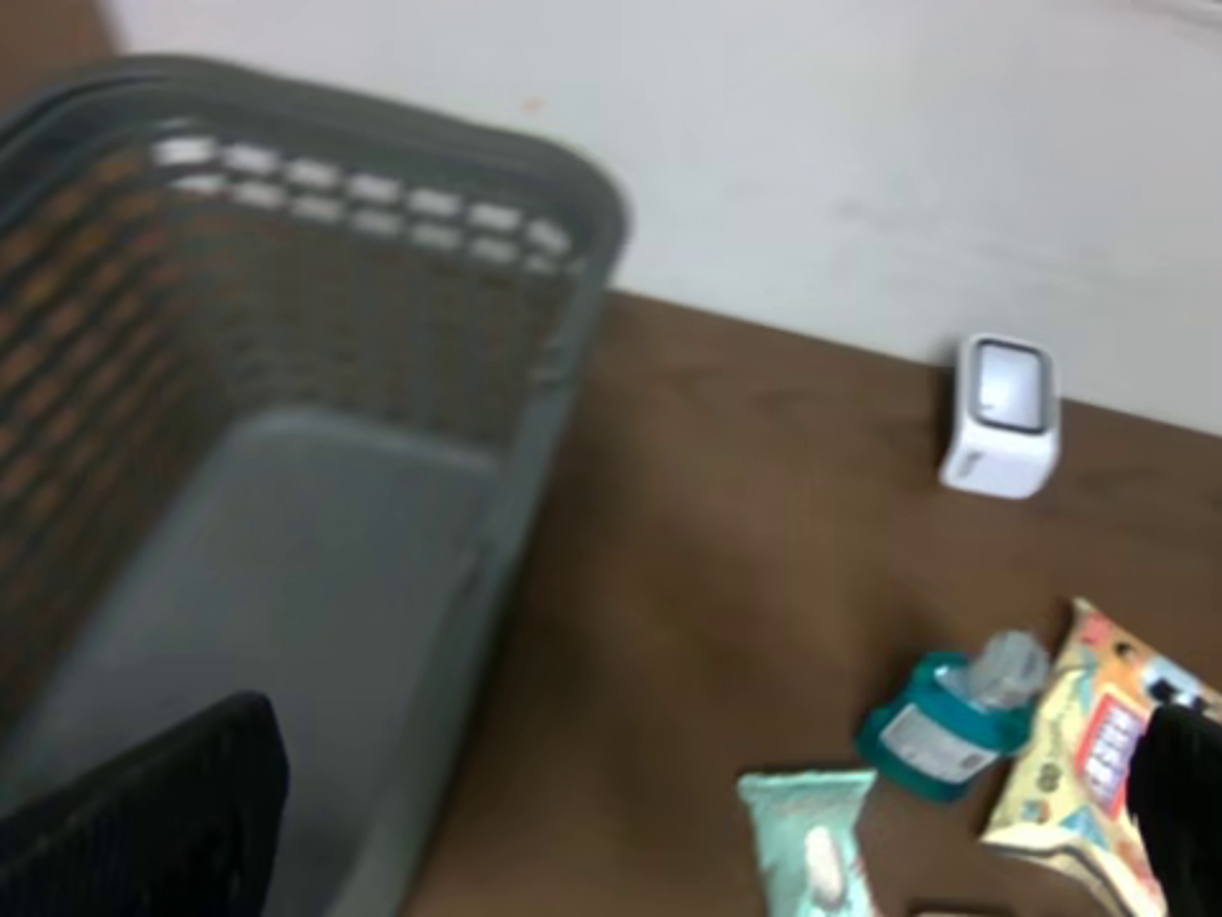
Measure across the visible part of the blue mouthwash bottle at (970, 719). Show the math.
Real size ≈ 7.1 cm
Edge pixels: (917, 666), (1007, 756)
Size in pixels = √((1007 - 917)² + (756 - 666)²) = 127 px
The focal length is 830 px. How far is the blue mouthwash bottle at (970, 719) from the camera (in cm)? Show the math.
Depth = focal length · real size / size in pixels = 830 · 7.1 / 127 = 46.4 cm
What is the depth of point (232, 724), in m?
0.09
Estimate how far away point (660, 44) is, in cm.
61.4
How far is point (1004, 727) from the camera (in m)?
0.46
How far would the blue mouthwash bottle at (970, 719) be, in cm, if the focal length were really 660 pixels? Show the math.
Depth = focal length · real size / size in pixels = 660 · 7.1 / 127 = 36.9 cm
